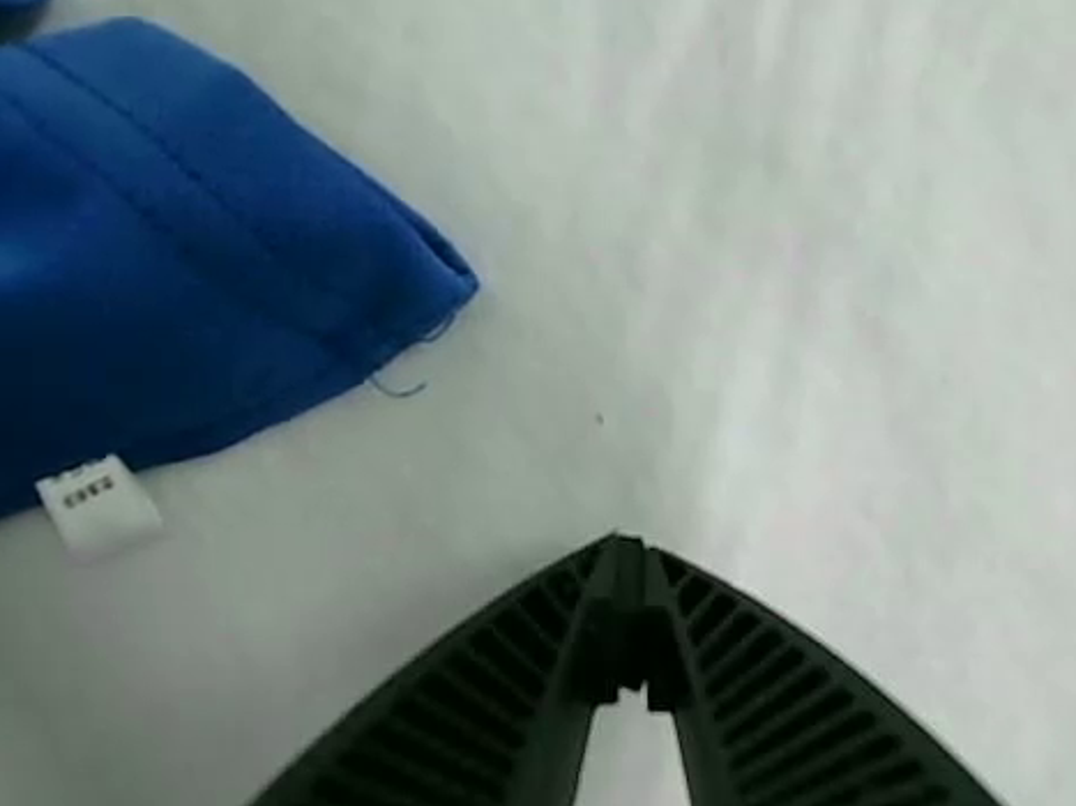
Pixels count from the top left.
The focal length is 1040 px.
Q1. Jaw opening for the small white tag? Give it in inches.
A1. 0.5 inches wide.

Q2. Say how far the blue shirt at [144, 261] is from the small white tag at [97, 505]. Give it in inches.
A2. Around 1.9 inches, point to point.

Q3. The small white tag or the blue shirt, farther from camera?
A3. The small white tag is further.

